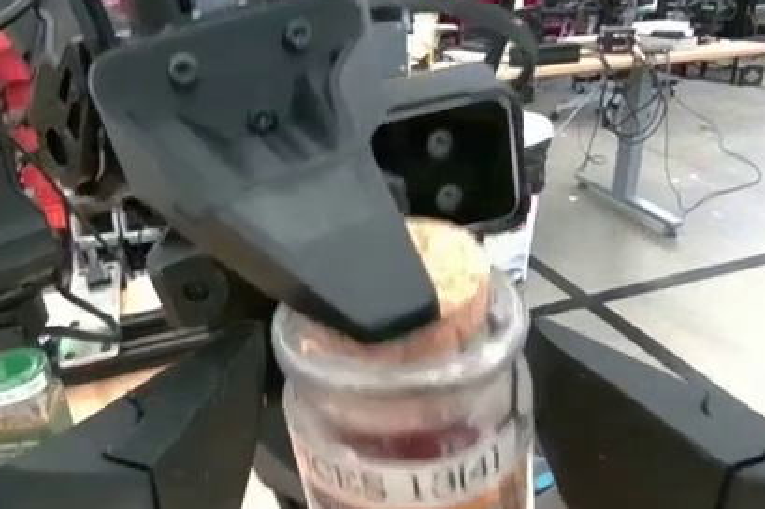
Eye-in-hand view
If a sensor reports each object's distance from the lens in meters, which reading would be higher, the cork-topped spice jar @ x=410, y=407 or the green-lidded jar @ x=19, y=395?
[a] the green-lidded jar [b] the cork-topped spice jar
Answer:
a
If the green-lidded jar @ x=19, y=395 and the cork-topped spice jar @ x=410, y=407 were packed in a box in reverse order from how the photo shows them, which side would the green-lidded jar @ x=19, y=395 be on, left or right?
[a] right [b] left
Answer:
a
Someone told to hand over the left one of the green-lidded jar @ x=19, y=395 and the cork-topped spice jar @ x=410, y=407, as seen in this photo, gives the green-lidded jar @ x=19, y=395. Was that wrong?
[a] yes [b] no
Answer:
b
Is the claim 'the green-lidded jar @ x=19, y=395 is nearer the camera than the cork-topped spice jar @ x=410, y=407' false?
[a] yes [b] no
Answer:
a
